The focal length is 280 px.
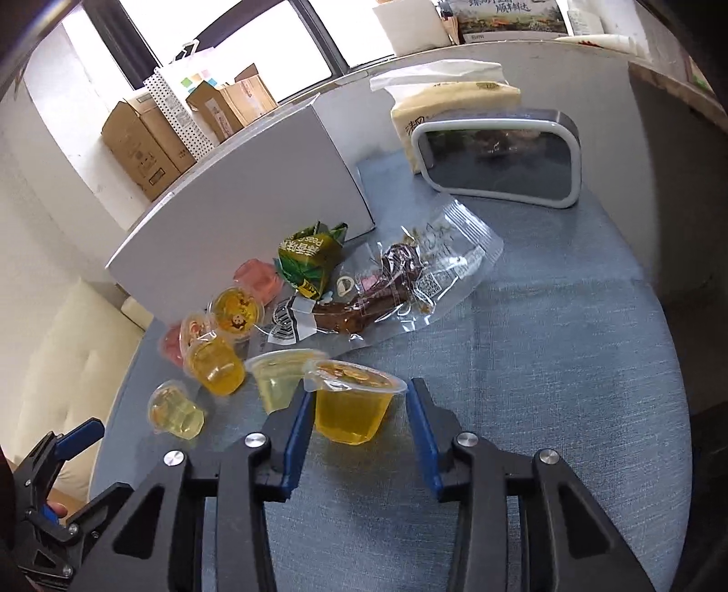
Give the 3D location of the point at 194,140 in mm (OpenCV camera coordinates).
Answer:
(-532, -566, 663)

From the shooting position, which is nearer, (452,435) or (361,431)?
(452,435)

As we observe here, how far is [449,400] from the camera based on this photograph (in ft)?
0.40

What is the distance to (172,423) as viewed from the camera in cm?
16.3

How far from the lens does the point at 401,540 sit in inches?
3.57

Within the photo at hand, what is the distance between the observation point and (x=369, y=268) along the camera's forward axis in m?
0.20

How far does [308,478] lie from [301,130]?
0.22 m

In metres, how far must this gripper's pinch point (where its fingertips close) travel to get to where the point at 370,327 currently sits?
0.04

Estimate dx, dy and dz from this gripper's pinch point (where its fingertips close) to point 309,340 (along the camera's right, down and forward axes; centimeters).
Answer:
(-3.3, -2.0, 5.3)

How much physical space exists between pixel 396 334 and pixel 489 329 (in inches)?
2.10

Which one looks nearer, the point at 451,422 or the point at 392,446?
the point at 451,422

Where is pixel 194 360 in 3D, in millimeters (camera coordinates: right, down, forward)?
(-118, 33, 175)

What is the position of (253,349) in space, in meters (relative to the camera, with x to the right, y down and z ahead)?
(-0.082, 0.026, 0.205)

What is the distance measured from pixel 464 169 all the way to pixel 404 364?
163 mm

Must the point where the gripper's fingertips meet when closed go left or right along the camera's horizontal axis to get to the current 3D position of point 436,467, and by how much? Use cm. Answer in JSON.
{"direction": "right", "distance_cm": 2.1}

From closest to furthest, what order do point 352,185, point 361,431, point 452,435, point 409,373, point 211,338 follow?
point 452,435 → point 361,431 → point 409,373 → point 211,338 → point 352,185

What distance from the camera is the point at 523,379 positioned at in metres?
0.11

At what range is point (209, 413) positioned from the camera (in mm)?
184

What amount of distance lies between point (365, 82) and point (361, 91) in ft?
0.06

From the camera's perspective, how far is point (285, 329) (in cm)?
18.7

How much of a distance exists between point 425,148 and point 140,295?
33.6cm

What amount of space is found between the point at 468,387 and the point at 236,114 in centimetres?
88.3

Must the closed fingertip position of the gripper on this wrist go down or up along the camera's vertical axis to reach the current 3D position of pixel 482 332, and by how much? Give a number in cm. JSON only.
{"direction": "up", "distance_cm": 2.7}

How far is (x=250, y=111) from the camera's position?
644 millimetres

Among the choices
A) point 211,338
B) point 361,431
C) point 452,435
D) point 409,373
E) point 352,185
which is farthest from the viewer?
point 352,185

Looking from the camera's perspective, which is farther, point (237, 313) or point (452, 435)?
point (237, 313)

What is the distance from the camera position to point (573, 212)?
15.3 centimetres
